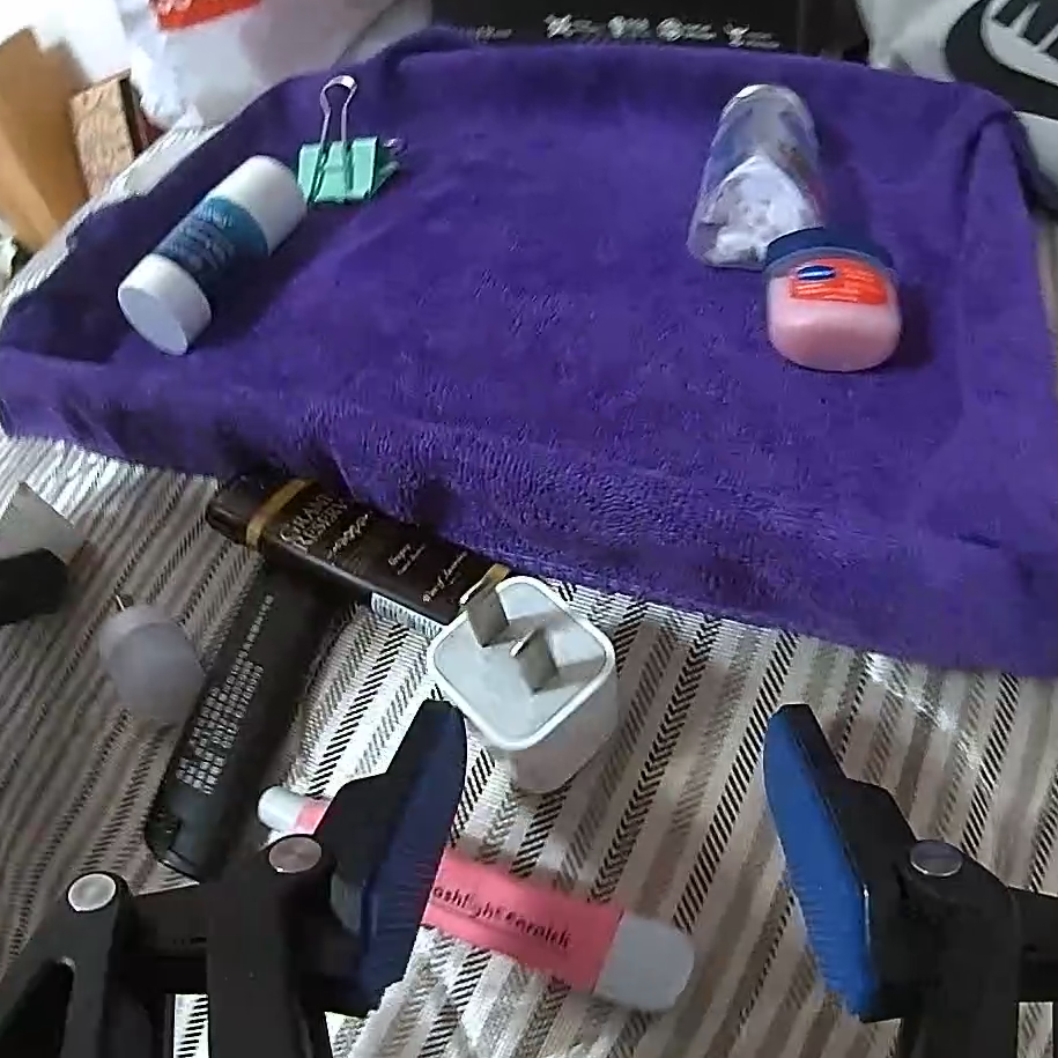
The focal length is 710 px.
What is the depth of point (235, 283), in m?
0.22
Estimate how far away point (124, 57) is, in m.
0.52
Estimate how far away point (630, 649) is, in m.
0.14
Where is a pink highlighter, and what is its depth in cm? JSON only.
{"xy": [531, 924], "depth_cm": 10.8}
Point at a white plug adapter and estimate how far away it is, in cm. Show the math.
Location: (531, 677)
Edge pixels: (472, 724), (597, 628)
Size in the image = √((597 - 472)² + (724 - 628)²) = 158 px
Real size ≈ 2.6 cm
Distance from the camera = focal length × real size / size in the image = 710 × 2.6 / 158 = 11.7 cm
